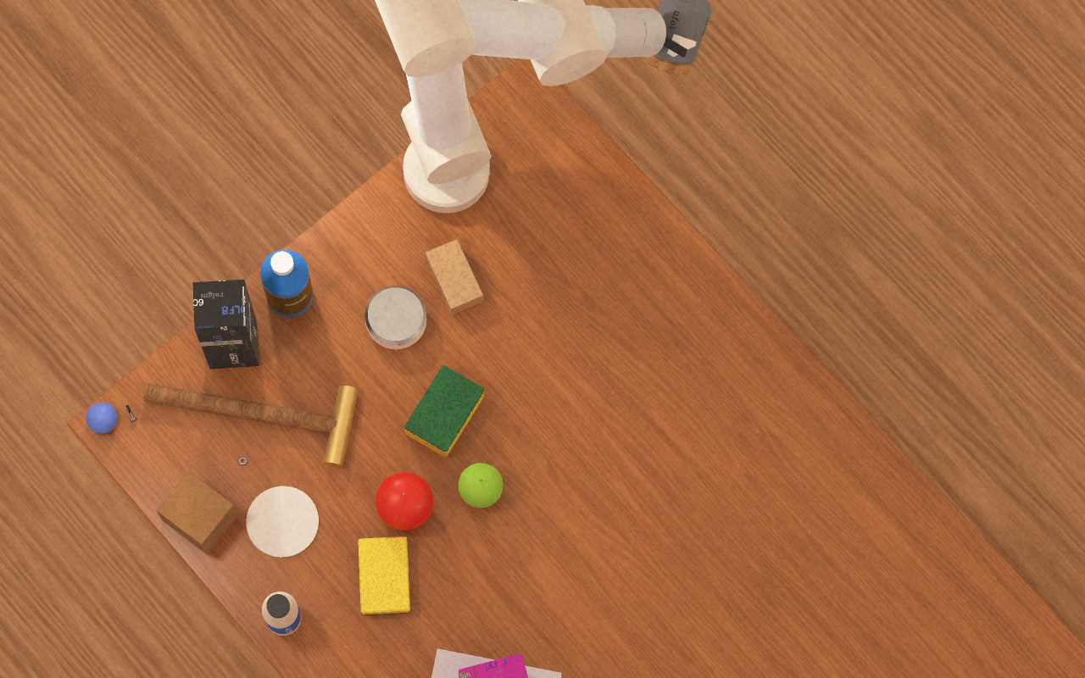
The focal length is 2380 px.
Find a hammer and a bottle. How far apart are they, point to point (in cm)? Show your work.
Hammer: at (270, 414), depth ≈ 326.6 cm
Bottle: at (286, 283), depth ≈ 321.3 cm
Difference in the image plane ≈ 18.0 cm
Depth difference = 326.6 − 321.3 = 5.3 cm
Distance = √(difference in the image plane² + depth difference²) = √(18.0² + 5.3²) = 18.8 cm
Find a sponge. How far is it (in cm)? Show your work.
Location: (444, 411)
Edges: (423, 444), (465, 377)
Apparent size = √((465 − 423)² + (444 − 377)²) = 79 px
Real size ≈ 10.9 cm
Distance from the camera = focal length × real size ÷ apparent size = 2380 × 10.9 ÷ 79 = 328.4 cm
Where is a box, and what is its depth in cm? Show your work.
Location: (453, 276)
Edges: (440, 246), (468, 307)
Apparent size = √((468 − 440)² + (307 − 246)²) = 67 px
Real size ≈ 9.6 cm
Distance from the camera = focal length × real size ÷ apparent size = 2380 × 9.6 ÷ 67 = 341.0 cm
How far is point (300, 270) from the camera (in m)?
3.221
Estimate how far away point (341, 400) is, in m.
3.275
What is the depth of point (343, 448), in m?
3.261
